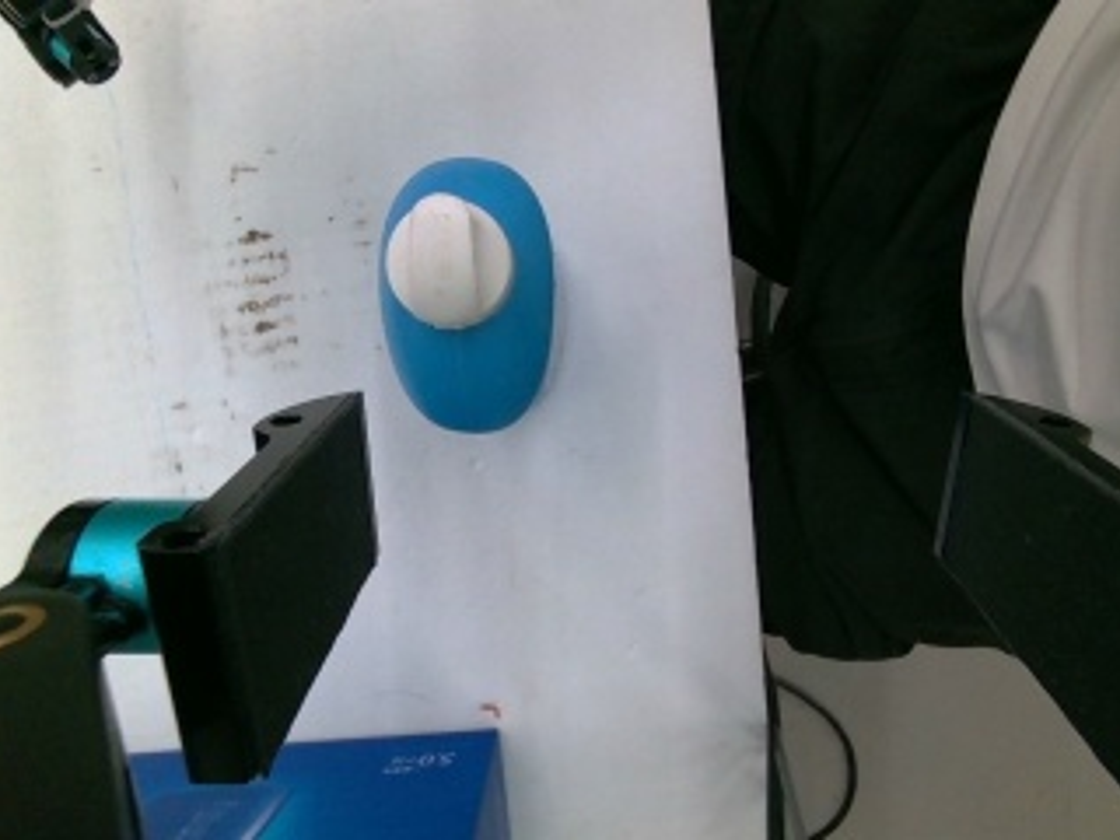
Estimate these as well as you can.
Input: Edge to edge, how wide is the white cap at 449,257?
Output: From the image, the width of the white cap at 449,257 is estimated at 0.03 meters.
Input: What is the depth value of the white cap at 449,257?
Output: The picture puts the white cap at 449,257 at a depth of 0.19 meters.
